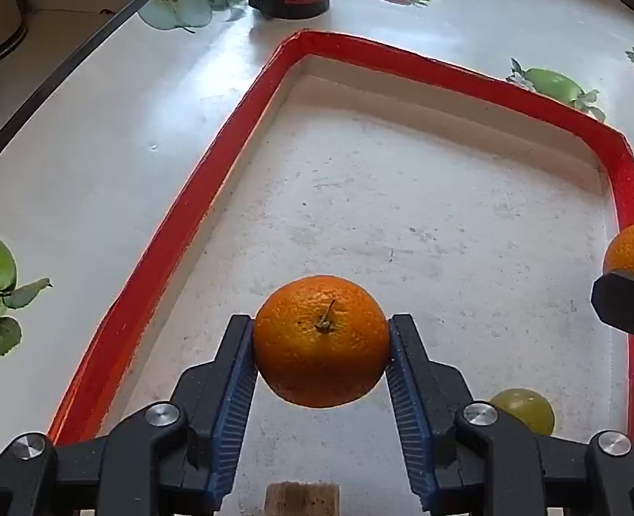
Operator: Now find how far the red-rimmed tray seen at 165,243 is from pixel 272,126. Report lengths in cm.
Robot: approximately 9.6 centimeters
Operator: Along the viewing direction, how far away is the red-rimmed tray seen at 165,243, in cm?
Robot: approximately 16.2 centimeters
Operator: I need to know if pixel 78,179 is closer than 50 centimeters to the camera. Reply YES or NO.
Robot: YES
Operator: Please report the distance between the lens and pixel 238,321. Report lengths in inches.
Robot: approximately 4.5 inches
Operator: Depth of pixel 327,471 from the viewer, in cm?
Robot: approximately 14.9 centimeters
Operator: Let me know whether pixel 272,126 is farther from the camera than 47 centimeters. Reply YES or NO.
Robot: NO
